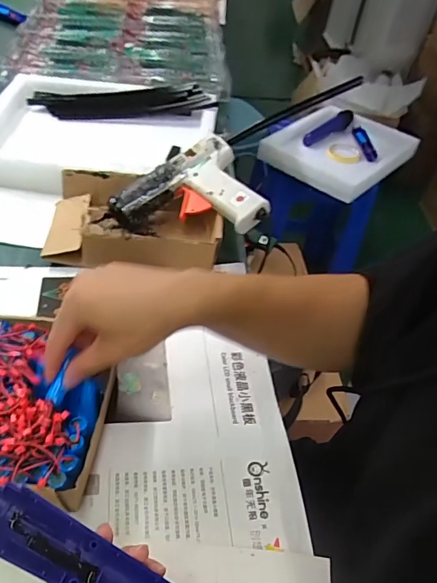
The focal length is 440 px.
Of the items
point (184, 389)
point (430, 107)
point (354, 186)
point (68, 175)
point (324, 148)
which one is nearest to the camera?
point (184, 389)

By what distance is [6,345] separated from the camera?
0.377m

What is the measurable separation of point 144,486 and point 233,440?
0.310 feet

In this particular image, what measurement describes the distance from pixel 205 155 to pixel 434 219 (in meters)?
1.522

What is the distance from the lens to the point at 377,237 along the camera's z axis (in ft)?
6.513

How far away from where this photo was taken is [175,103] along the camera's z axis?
79.8 centimetres

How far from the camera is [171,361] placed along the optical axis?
45.7 cm

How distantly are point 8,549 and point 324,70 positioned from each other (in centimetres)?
212.7

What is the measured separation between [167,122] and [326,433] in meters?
0.631

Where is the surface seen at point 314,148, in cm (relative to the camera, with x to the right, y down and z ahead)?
(22.9, -32.8, 121.9)

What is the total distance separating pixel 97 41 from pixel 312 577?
1026mm

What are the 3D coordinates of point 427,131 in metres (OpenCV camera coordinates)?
(0.756, -0.545, 1.872)

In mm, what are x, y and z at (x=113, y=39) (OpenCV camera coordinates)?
(-215, -475, 986)

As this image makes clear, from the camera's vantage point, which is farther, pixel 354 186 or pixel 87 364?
pixel 354 186

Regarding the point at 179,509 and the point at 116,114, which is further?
the point at 116,114

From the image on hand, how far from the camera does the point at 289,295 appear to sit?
361mm

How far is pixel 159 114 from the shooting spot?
0.797 m

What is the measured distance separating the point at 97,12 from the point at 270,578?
46.87 inches

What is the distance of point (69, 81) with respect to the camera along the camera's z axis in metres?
0.808

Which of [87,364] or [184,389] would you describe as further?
[184,389]

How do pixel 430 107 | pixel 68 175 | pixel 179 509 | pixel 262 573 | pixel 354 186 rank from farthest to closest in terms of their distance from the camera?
pixel 430 107, pixel 354 186, pixel 68 175, pixel 179 509, pixel 262 573

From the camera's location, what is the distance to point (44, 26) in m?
0.996

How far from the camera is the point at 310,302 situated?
36.4cm
